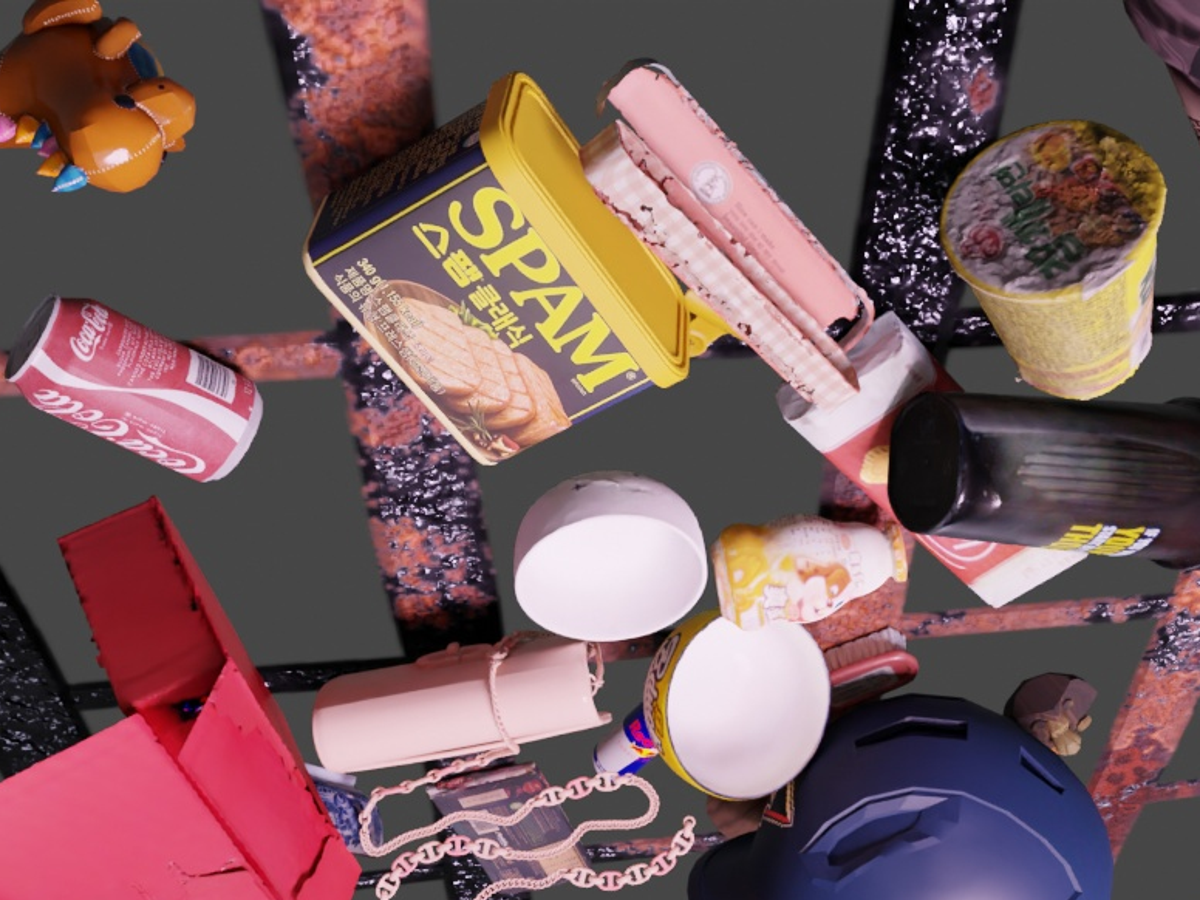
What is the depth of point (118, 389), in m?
0.614
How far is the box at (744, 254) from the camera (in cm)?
63.4
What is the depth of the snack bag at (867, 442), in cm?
79.1
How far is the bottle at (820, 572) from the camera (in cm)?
81.1
